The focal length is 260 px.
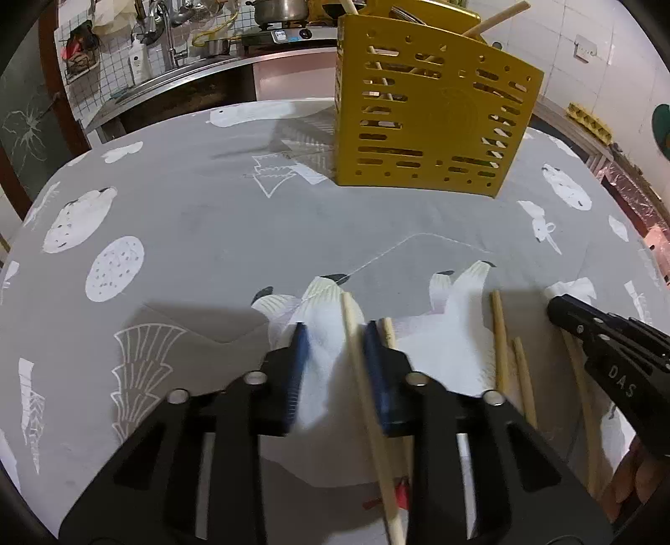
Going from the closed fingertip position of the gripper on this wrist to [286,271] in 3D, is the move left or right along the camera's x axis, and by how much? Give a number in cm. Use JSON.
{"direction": "left", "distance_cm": 2.7}

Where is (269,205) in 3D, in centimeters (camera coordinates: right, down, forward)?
(-4.6, -4.3, 17.4)

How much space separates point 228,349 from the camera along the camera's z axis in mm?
116

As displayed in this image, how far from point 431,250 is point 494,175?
105 mm

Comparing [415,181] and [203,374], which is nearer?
[203,374]

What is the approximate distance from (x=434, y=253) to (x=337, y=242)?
61 mm

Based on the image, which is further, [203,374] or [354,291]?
[354,291]

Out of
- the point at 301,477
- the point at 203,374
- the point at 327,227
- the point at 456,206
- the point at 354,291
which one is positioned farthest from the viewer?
the point at 456,206

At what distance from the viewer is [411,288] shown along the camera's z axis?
0.140m

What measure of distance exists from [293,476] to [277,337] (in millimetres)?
68

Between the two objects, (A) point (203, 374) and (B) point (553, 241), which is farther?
(B) point (553, 241)

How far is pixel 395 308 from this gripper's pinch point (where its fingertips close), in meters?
0.035

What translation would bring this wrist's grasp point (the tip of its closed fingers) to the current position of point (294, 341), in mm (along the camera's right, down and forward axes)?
(-16, -5, -29)

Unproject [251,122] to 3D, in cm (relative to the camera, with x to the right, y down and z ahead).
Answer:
(-9.4, -16.3, 24.9)

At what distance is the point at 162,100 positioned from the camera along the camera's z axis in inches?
23.30

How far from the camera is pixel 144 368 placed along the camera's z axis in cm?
10.4

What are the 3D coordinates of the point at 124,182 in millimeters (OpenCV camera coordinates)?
(-223, -90, 196)

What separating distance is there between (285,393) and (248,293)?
0.074 metres

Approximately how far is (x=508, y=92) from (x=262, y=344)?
0.743ft

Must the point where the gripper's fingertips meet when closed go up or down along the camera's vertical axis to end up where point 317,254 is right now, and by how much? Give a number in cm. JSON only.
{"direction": "up", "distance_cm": 4.2}

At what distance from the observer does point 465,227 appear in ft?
0.559

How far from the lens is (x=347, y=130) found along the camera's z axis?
156mm

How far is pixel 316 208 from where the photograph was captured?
0.173 metres

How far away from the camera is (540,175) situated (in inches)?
9.18

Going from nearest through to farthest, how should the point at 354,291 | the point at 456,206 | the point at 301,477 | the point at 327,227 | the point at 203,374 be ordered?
1. the point at 301,477
2. the point at 203,374
3. the point at 354,291
4. the point at 327,227
5. the point at 456,206

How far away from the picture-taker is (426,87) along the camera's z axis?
5.03 inches

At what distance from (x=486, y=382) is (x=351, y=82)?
0.608 feet
